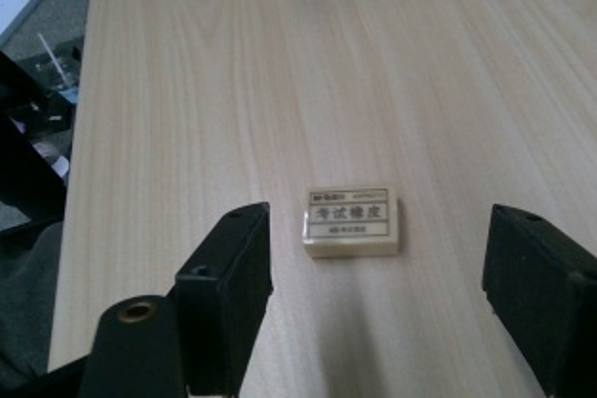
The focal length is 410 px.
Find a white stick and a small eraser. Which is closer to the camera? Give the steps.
White stick: pixel (54, 63), depth ≈ 106.7 cm
Small eraser: pixel (350, 229), depth ≈ 13.9 cm
Depths: 13.9 < 106.7
Answer: small eraser
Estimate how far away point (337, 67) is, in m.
0.189
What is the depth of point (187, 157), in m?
0.178
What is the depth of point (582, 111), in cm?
16.1
